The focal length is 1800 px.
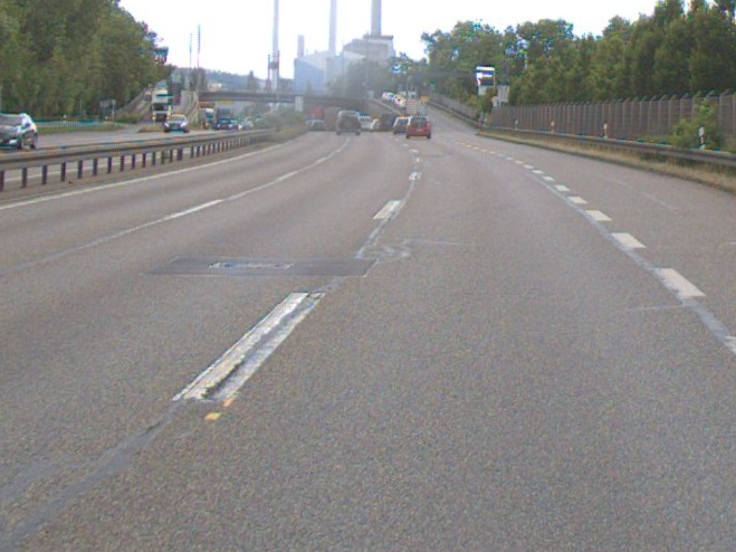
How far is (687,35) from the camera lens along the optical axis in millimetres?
71648

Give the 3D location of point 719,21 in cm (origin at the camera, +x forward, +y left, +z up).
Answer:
(6373, -1265, 870)

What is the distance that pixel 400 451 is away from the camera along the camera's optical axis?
27.5ft

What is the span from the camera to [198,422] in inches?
371

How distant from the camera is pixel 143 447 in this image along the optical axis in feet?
28.2

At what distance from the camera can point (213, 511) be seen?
289 inches

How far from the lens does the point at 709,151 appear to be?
1882 inches

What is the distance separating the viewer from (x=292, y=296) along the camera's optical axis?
15.8m

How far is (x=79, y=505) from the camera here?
7546 millimetres

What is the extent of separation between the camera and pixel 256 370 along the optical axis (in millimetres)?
11246
